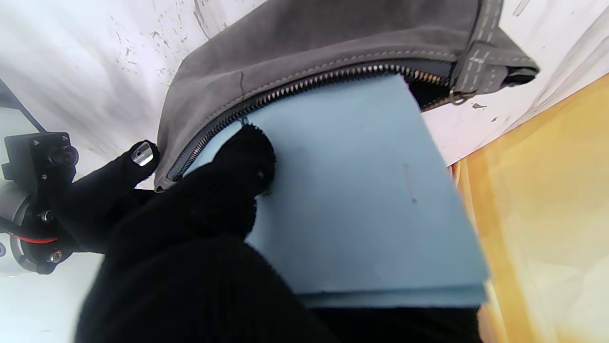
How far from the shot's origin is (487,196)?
44.0 centimetres

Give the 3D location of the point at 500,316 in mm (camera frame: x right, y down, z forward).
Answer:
(286, 205, 371)

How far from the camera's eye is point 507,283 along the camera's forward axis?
0.374 meters

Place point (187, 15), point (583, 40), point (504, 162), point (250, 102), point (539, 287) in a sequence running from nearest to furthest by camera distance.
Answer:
point (250, 102), point (187, 15), point (583, 40), point (539, 287), point (504, 162)

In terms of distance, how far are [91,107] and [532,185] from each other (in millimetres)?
620

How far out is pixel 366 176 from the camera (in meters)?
0.106

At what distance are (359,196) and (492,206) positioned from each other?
0.439 metres

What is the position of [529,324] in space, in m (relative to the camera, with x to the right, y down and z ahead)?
(0.300, 0.199, 0.338)

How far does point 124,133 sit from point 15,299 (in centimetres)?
57.9

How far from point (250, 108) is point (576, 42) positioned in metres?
0.381

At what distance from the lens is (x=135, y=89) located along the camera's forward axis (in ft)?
0.998

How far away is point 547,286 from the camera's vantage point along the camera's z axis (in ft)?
1.088

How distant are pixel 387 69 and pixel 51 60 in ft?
1.122

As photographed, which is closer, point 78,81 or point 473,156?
point 78,81

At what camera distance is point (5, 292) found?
22.74 inches

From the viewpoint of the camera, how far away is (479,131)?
1.360 feet

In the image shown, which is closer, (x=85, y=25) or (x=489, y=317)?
(x=85, y=25)

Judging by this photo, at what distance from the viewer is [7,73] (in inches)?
10.87

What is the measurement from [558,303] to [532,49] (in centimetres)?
30.8

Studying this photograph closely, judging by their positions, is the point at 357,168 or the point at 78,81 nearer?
the point at 357,168

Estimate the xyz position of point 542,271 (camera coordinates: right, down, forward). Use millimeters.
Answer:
(318, 130, 340)

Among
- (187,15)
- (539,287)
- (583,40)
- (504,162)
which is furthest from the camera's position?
(504,162)

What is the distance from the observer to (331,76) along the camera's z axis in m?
0.130
